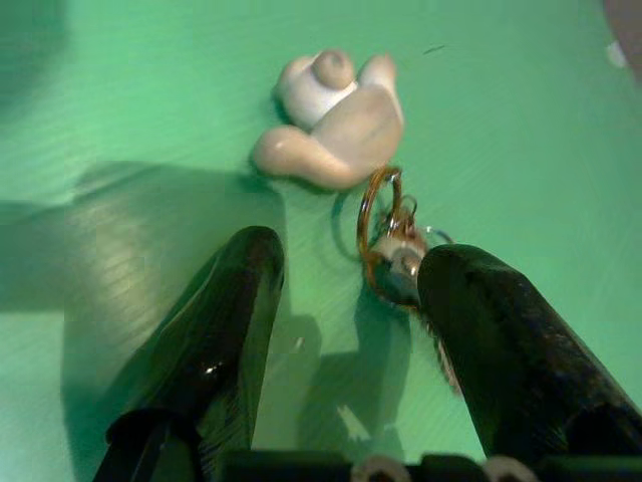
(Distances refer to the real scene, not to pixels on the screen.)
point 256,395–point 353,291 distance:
5.2 centimeters
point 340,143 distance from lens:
11.0 centimeters
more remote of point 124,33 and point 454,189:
Point 454,189
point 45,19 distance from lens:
9.6 centimeters
